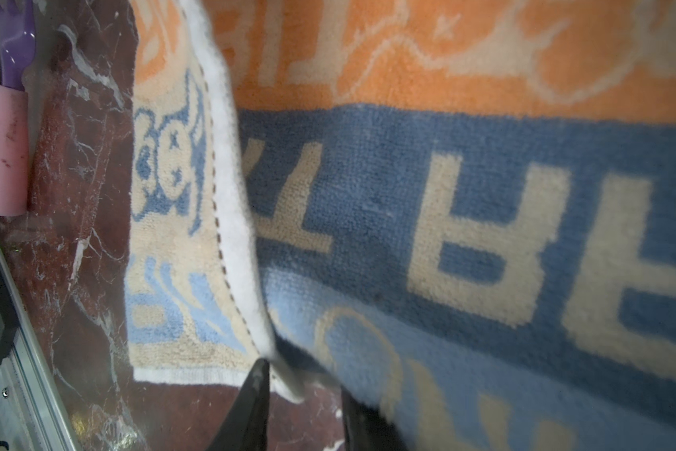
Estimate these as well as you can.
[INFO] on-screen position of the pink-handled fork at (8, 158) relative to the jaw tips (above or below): Above.
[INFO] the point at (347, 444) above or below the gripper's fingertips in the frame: Below.
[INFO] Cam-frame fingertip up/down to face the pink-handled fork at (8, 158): Up.
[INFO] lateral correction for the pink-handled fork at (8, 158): 9.6 inches left.
